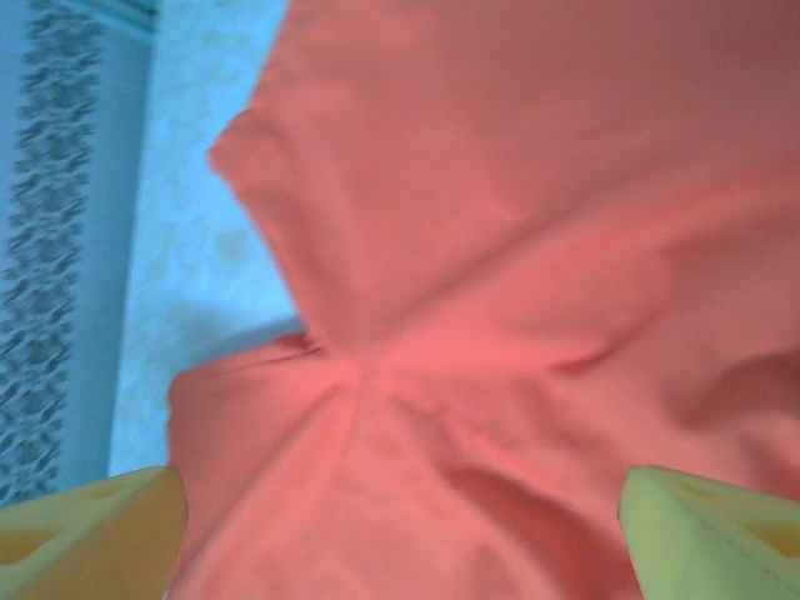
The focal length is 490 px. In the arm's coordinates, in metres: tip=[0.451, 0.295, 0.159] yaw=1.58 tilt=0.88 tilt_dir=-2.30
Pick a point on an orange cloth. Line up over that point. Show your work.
Orange cloth: pixel (523, 205)
Spot straight below the gripper: (639, 414)
Offset right in the image ≈ -0.049 m
Offset up in the image ≈ 0.099 m
Image right, in the arm's axes = (cos(yaw), sin(yaw)) = (cos(1.58), sin(1.58)) = (-0.009, 1.000)
Image up, in the arm's axes = (-sin(yaw), cos(yaw)) = (-1.000, -0.009)
Move = offset right × image right + offset up × image up = -0.049 × (-0.009, 1.000) + 0.099 × (-1.000, -0.009) = (-0.099, -0.050) m
Target = tip + move = (0.451, 0.295) + (-0.099, -0.050) = (0.352, 0.245) m
Length of the move = √((-0.099)² + (-0.050)²) = 0.111 m
Lined up already (within 0.02 m)? 0.111 ≥ 0.02, so no
